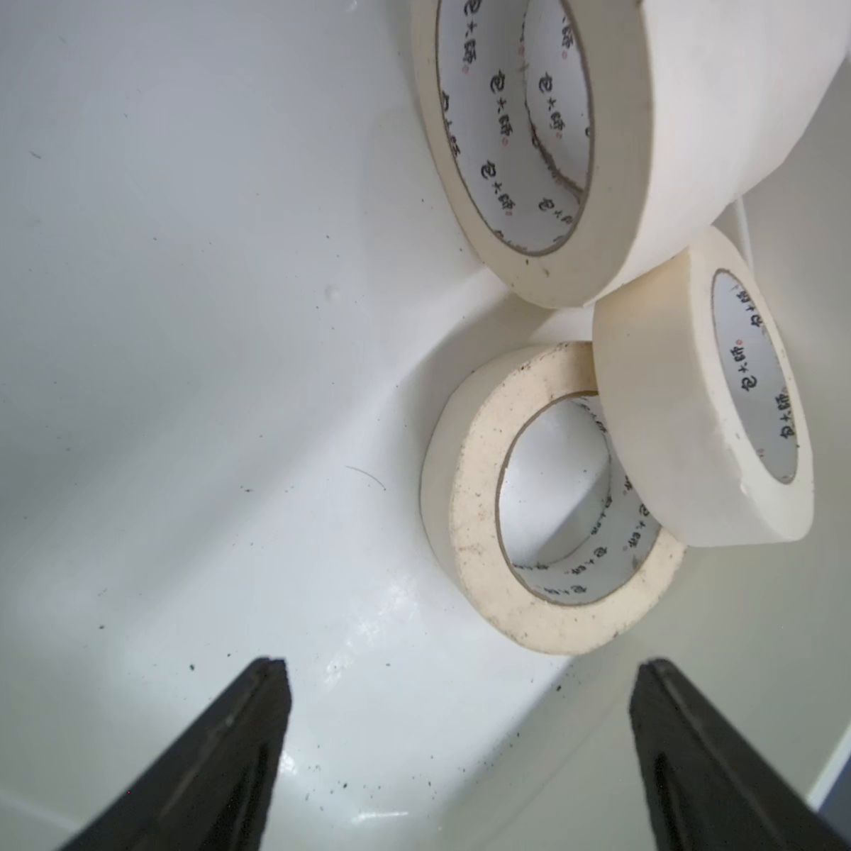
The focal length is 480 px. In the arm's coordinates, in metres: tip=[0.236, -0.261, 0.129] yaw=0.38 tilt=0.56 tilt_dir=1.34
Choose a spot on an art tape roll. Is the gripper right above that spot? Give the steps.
Art tape roll: at (561, 607)
Spot straight below the gripper: (381, 542)
Gap right in the picture ≈ 0.066 m
Gap up in the picture ≈ -0.022 m
Picture right, in the arm's axes = (cos(yaw), sin(yaw)) = (cos(0.38), sin(0.38)) = (0.929, 0.371)
Picture up, in the arm's axes = (-sin(yaw), cos(yaw)) = (-0.371, 0.929)
Move = gap right · picture right + gap up · picture up = 0.066 · (0.929, 0.371) + (-0.022) · (-0.371, 0.929) = (0.069, 0.004) m
Goal = tip + move = (0.236, -0.261) + (0.069, 0.004) = (0.305, -0.257) m
Distance to move = √(0.069² + 0.004²) = 0.069 m
Lined up (within 0.02 m)? 0.069 ≥ 0.02, so no
